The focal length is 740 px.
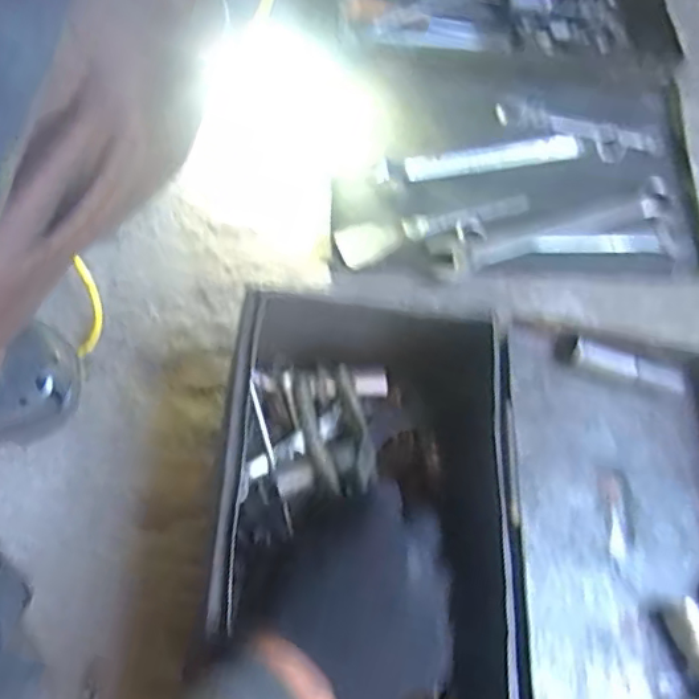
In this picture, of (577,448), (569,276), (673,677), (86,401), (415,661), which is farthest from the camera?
(569,276)

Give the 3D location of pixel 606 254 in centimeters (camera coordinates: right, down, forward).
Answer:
(21.8, -8.4, 68.1)

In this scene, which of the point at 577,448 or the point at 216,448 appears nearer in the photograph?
the point at 577,448

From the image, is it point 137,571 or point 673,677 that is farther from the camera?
point 137,571

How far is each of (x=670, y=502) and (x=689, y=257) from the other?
280 millimetres

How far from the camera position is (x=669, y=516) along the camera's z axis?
489 mm

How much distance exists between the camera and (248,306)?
448 mm

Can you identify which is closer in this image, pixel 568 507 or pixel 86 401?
pixel 568 507

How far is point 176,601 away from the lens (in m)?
0.510

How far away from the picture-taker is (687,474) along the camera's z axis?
1.661ft

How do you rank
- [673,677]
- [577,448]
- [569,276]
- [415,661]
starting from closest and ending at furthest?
[415,661]
[673,677]
[577,448]
[569,276]

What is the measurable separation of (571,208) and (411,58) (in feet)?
0.677

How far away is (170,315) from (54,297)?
0.324 ft

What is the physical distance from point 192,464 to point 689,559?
32.8 cm

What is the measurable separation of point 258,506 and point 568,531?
0.193 metres

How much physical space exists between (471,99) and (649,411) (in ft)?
1.138

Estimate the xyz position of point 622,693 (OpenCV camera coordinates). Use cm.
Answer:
(14.5, 18.6, 43.7)

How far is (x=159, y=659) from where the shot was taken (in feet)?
1.611

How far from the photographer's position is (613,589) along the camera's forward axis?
1.499ft

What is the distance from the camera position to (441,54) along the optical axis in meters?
0.723

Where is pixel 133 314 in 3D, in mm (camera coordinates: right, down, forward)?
(-179, -29, 590)

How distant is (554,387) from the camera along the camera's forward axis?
503 mm

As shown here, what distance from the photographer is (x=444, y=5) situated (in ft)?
2.430
